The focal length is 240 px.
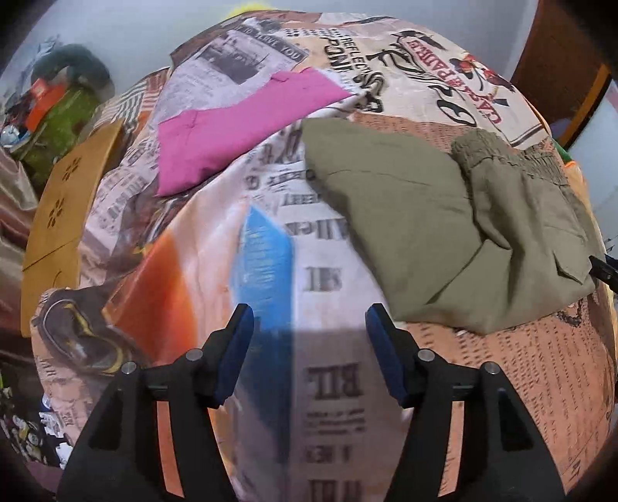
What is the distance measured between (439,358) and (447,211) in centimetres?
10.9

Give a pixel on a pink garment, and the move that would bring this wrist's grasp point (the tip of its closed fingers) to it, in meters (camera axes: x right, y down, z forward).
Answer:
(240, 128), offset (-0.081, -0.174, 0.109)

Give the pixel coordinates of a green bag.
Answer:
[66,120]

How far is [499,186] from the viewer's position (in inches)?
5.28

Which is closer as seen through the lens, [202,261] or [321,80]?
[202,261]

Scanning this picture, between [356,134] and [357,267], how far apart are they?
11.0 cm

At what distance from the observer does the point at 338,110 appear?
215 millimetres

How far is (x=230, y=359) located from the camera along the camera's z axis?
8.1 centimetres

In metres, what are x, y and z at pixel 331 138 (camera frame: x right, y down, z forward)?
(0.016, -0.086, 0.171)

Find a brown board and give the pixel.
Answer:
(66,205)

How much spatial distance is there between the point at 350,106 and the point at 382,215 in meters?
0.160

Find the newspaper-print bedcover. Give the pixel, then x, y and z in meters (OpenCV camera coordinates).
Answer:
(332,386), at (0.011, 0.070, 0.105)

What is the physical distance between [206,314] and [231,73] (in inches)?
16.82

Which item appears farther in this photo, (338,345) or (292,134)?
(292,134)

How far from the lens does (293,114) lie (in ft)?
0.712

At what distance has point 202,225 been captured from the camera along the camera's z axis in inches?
7.16

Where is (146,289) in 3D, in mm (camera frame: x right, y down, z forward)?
(-124, 30, 147)

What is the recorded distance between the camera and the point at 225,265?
16.8 cm

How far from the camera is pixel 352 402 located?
99 millimetres

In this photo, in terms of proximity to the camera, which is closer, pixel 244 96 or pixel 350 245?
pixel 350 245

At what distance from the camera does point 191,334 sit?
0.518 ft
